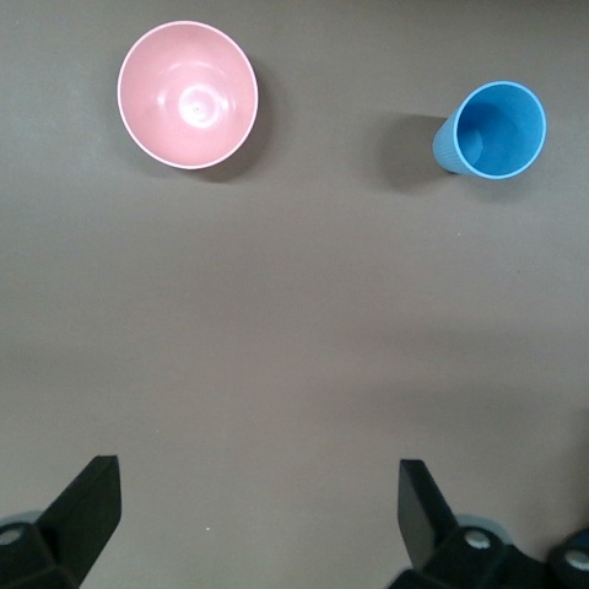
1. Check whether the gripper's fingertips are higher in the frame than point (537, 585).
Yep.
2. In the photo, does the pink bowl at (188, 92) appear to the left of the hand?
Yep.
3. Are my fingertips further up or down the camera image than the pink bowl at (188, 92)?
Down.
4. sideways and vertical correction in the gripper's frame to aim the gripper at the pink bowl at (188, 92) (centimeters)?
9.8 cm left; 23.4 cm up.
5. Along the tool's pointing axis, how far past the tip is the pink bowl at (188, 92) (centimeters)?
Approximately 36.5 cm.
